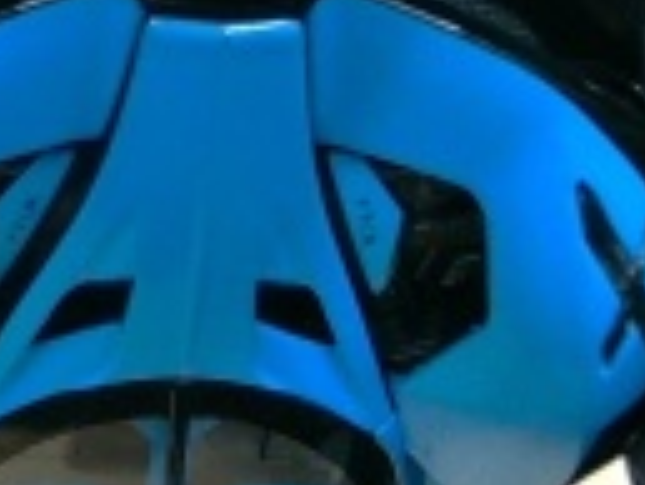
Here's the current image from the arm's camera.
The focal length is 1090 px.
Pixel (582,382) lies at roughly 8.8 cm from the camera.
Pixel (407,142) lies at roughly 7.7 cm from the camera.
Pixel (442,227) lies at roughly 8.1 cm from the camera.
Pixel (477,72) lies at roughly 7.6 cm from the camera.
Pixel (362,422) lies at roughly 8.3 cm from the camera.
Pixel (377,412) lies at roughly 8.3 cm from the camera.
